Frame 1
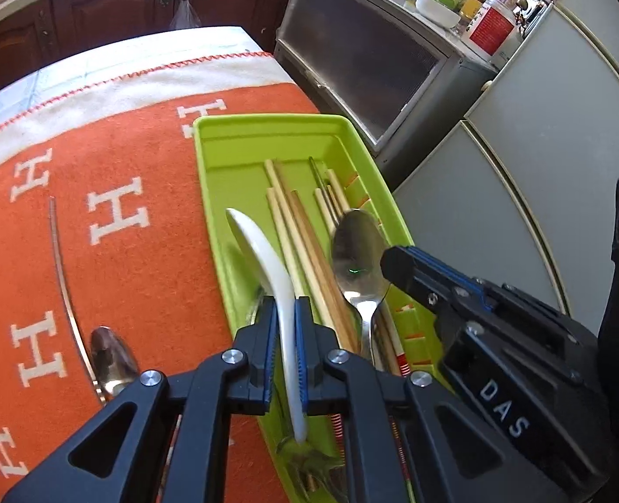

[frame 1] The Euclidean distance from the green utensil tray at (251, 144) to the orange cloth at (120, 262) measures 12.5cm.
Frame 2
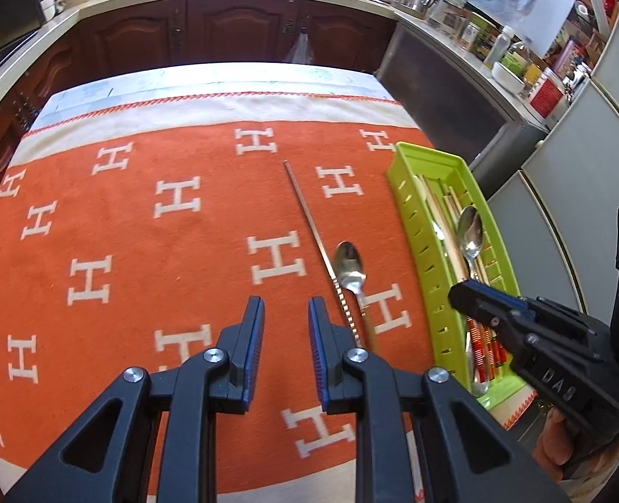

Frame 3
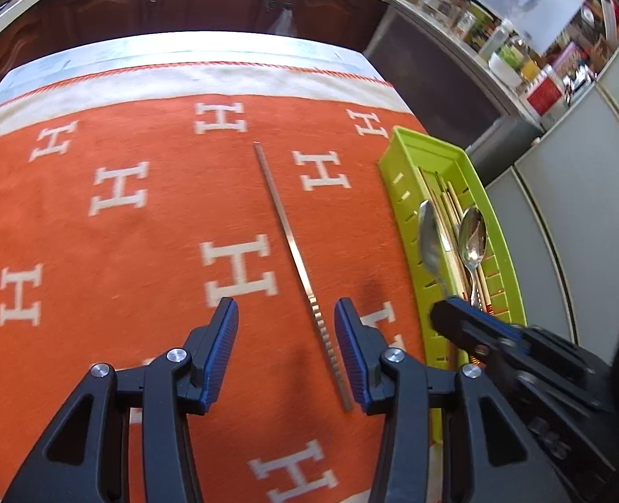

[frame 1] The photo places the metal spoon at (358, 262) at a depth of 16.8cm.
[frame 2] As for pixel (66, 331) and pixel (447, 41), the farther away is pixel (447, 41).
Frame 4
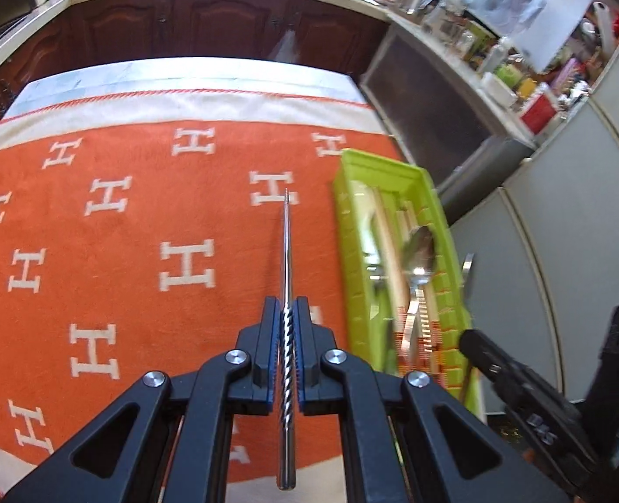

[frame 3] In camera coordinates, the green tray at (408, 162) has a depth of 21.9cm.
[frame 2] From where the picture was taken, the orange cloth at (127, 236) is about 20.6cm away.
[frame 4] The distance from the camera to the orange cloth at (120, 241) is 19.8cm.
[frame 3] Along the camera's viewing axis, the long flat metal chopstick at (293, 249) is 19.6cm out.
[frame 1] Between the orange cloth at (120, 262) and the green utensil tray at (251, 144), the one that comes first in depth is the orange cloth.
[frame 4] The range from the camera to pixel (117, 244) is 19.6cm.
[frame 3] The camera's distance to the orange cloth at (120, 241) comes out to 15.2cm.
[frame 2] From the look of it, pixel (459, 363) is 19.1cm from the camera.
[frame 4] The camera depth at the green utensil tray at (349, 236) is 25.0cm.
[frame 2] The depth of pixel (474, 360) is 22.3cm.
